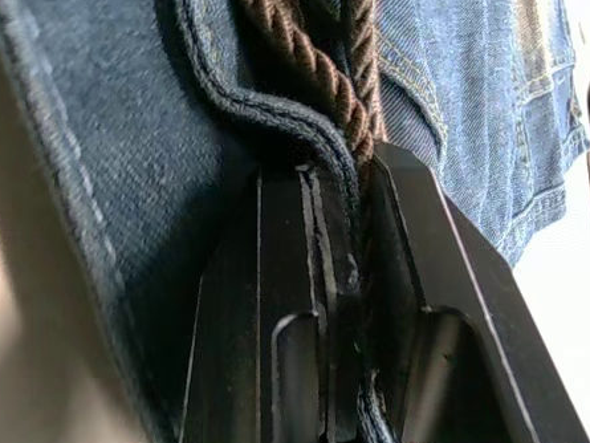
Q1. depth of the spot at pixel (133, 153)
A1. approximately 7 cm

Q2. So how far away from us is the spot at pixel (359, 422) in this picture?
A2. approximately 8 cm

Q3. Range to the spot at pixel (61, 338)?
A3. approximately 8 cm

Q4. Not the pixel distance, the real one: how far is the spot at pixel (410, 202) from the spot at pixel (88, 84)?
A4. approximately 5 cm

